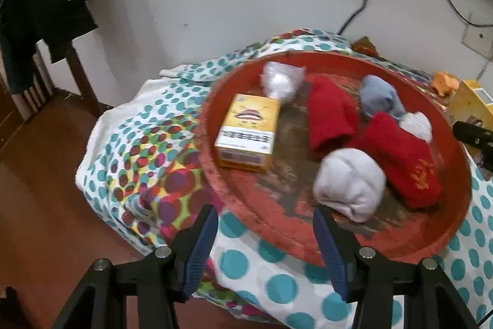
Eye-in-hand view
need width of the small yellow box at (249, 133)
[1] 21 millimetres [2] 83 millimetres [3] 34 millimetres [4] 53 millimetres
4
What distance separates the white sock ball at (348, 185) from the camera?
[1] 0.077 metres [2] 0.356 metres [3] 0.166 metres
3
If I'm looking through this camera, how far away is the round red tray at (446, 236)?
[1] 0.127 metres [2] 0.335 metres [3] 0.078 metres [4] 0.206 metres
1
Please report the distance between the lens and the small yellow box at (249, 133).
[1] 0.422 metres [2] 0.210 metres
2
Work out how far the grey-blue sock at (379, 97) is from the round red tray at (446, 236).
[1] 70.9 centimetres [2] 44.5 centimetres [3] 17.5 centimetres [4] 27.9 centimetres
3
